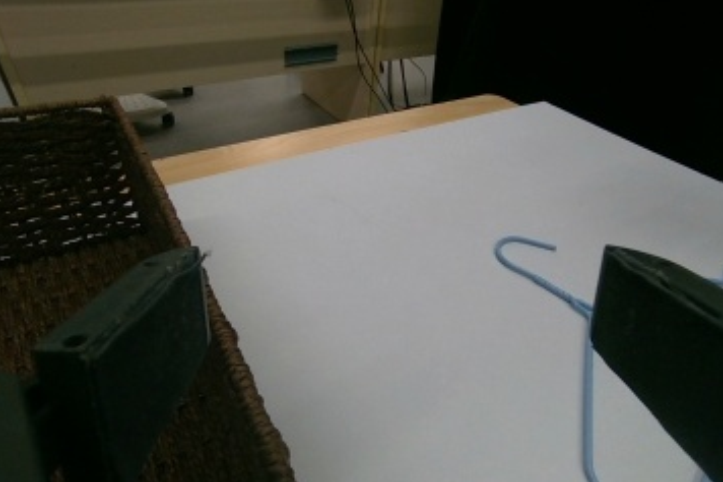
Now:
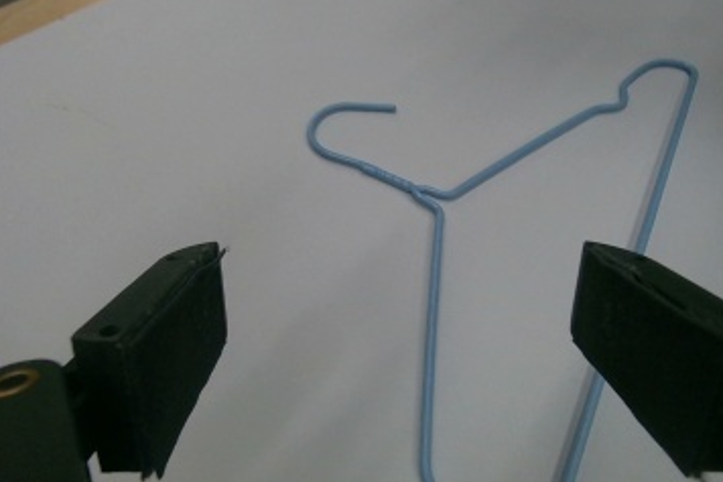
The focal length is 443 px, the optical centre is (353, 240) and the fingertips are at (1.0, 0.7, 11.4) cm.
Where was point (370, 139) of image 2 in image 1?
[539, 263]
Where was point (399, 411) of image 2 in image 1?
[566, 428]
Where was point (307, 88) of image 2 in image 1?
[494, 222]
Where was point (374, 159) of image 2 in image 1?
[544, 275]
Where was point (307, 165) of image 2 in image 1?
[493, 270]
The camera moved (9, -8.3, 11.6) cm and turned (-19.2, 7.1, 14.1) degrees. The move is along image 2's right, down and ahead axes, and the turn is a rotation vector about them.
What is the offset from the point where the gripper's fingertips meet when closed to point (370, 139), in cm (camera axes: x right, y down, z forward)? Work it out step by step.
Match in image 1: (539, 263)
Lens distortion: small
With the camera's turn undone = (539, 263) rotated by (19.2, -7.1, -14.1) degrees = (467, 74)
Shift in x = 467 - 370 = 97 px
Pixels from centre = 467 - 353 = 114 px
Depth = (focal length · move right - pixels from centre · move ahead) / shift = (443 · 9 - 114 · 11.6) / 97 = (3987 - 1322.4) / 97 = 2664.6 / 97 = 27.5 cm
Right of the camera = (x - centre x) · depth / focal length = (370 - 353) · 27.5 / 443 = 1.1 cm
Down from the camera = (y - centre y) · depth / focal length = (139 - 240) · 27.5 / 443 = -6.3 cm
Offset = (right, down, depth) - fingertips = (1.1, -6.3, 27.5) - (1.0, 0.7, 11.4) = (0.1, -7.0, 16.1) cm
Between the fingers? no
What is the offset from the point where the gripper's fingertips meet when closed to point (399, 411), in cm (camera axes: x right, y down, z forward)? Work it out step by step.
Match in image 1: (566, 428)
Lens distortion: small
With the camera's turn undone = (566, 428) rotated by (19.2, -7.1, -14.1) degrees = (509, 222)
Shift in y = 222 - 411 = -189 px
Pixels from centre = 222 - 240 = -18 px
Depth = (focal length · move down - pixels from centre · move ahead) / shift = (443 · (-8.3) - (-18) · 11.6) / (-189) = (-3676.9 - (-208.8)) / (-189) = -3468.1 / (-189) = 18.3 cm
Right of the camera = (x - centre x) · depth / focal length = (399 - 353) · 18.3 / 443 = 1.9 cm
Down from the camera = (y - centre y) · depth / focal length = (411 - 240) · 18.3 / 443 = 7.1 cm
Offset = (right, down, depth) - fingertips = (1.9, 7.1, 18.3) - (1.0, 0.7, 11.4) = (0.9, 6.4, 6.9) cm
Between the fingers? no
